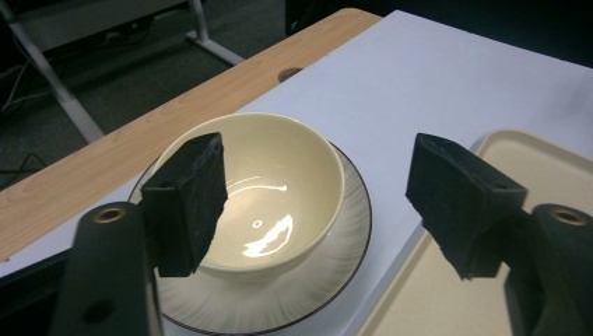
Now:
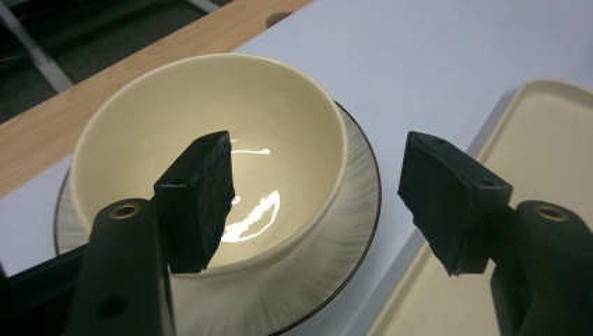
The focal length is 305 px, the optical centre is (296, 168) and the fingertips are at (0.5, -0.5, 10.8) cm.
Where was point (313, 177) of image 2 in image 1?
[319, 206]
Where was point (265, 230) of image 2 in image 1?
[281, 247]
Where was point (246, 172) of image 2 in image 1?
[266, 203]
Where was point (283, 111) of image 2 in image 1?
[296, 155]
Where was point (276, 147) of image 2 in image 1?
[290, 183]
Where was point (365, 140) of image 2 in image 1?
[360, 178]
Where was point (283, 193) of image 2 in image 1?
[295, 219]
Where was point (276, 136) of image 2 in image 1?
[290, 175]
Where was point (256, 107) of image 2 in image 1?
[275, 152]
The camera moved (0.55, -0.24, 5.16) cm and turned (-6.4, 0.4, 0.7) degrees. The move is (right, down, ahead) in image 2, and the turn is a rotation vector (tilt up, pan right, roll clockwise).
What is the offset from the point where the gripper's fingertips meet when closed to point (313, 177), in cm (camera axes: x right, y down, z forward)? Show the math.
In image 1: (319, 206)
Lens distortion: small
With the camera's turn undone = (319, 206) rotated by (6.4, -0.4, -0.7) degrees = (317, 171)
Disparity in y = 171 - 177 = -6 px, too small to triangulate
Estimated depth: about 17.2 cm
Right of the camera = (x - centre x) * depth / focal length = (313 - 296) * 17.2 / 305 = 1.0 cm
Down from the camera = (y - centre y) * depth / focal length = (177 - 168) * 17.2 / 305 = 0.5 cm
Offset = (right, down, depth) - fingertips = (1.0, 0.5, 17.2) - (0.5, -0.5, 10.8) = (0.5, 1.0, 6.4) cm
Would the fingertips close on that exact spot? no
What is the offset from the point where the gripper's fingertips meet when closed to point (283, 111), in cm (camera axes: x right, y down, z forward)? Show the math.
In image 1: (296, 155)
Lens distortion: small
With the camera's turn undone = (296, 155) rotated by (6.4, -0.4, -0.7) degrees = (293, 121)
Disparity in x = 293 - 283 = 10 px
Pixels from centre = 293 - 296 = -3 px
Depth = (focal length * move right - pixels from centre * move ahead) / disparity = (305 * 0.55 - (-3) * 5.16) / 10 = (167.75 - (-15.48)) / 10 = 183.23 / 10 = 18.3 cm
Right of the camera = (x - centre x) * depth / focal length = (283 - 296) * 18.3 / 305 = -0.8 cm
Down from the camera = (y - centre y) * depth / focal length = (111 - 168) * 18.3 / 305 = -3.4 cm
Offset = (right, down, depth) - fingertips = (-0.8, -3.4, 18.3) - (0.5, -0.5, 10.8) = (-1.3, -2.9, 7.5) cm
Would the fingertips close on that exact spot? no
